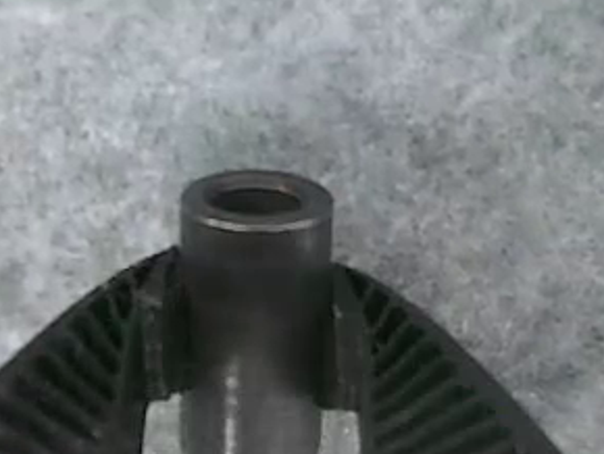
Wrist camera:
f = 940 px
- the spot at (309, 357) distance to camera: 12.0 cm.
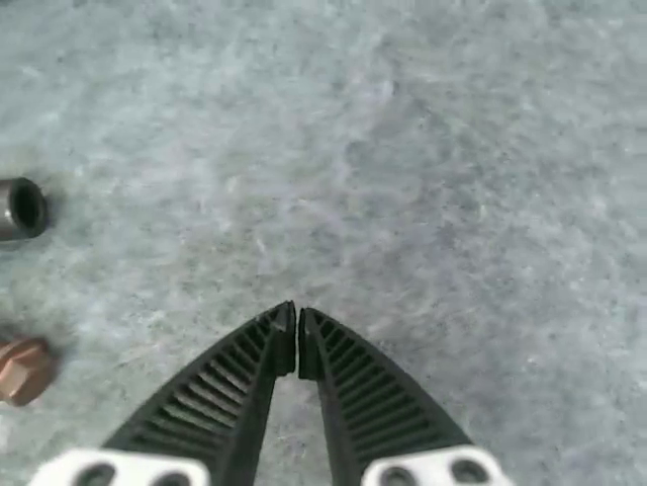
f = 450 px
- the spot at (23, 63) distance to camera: 14.9 cm.
